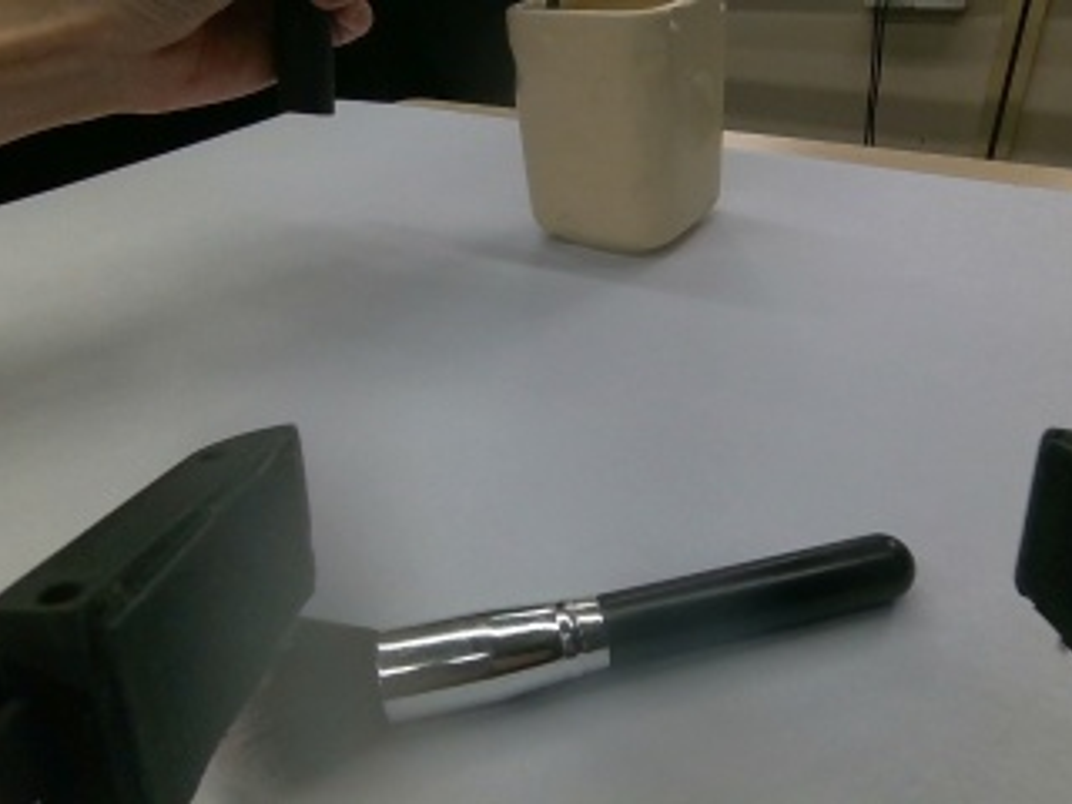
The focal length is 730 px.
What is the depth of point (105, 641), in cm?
5.5
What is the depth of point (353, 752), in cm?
16.4
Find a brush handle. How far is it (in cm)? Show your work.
Pixel: (718, 608)
Edges: (608, 632), (912, 564)
Apparent size = sqrt((912 - 608)^2 + (632 - 564)^2) = 312 px
Real size: about 7.6 cm
Distance from the camera = focal length * real size / apparent size = 730 * 7.6 / 312 = 17.8 cm
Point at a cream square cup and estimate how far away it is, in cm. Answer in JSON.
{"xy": [618, 58], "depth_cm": 29.9}
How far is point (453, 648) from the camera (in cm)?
16.4
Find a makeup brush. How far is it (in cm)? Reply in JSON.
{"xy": [356, 678], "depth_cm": 17.9}
